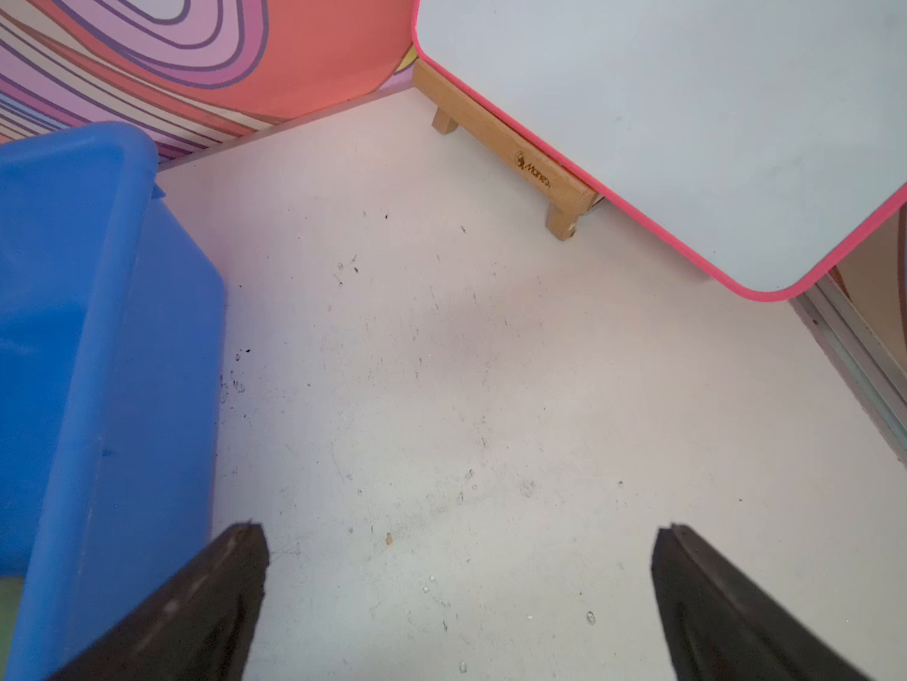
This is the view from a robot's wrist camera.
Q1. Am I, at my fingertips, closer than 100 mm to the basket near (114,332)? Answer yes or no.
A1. no

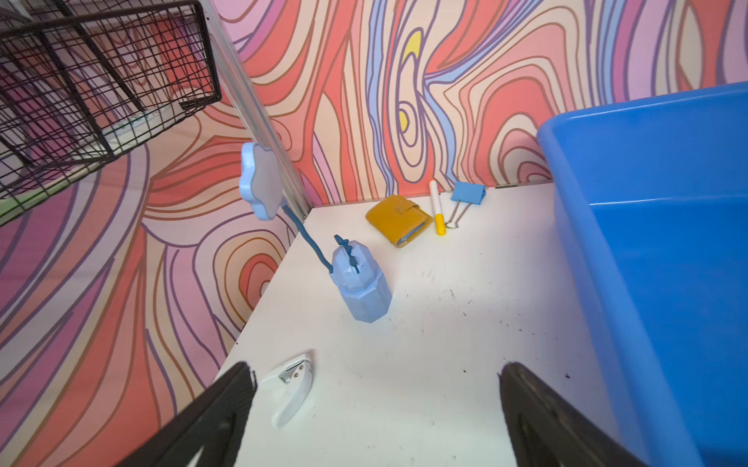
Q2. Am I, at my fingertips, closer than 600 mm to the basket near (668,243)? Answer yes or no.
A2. yes

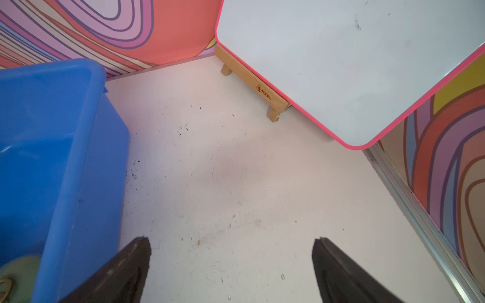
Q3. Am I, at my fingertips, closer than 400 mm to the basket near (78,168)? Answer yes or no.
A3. yes

